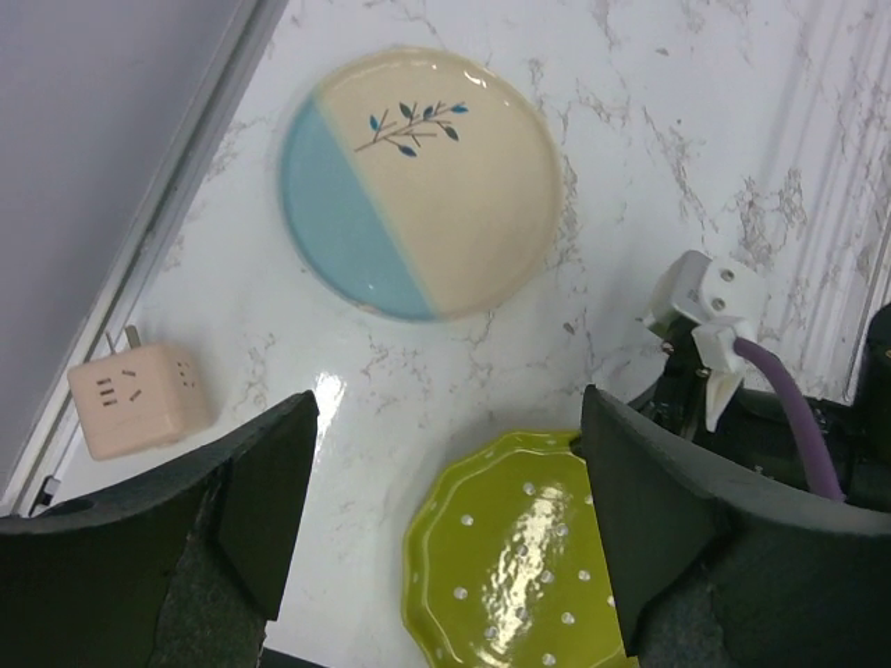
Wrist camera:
Q: Does the plate at (422, 187) have a width larger than 20 inches? Reply YES or NO.
A: NO
Q: How far back from the lens is the plate at (422, 187)? Don't use digits.
A: sixteen inches
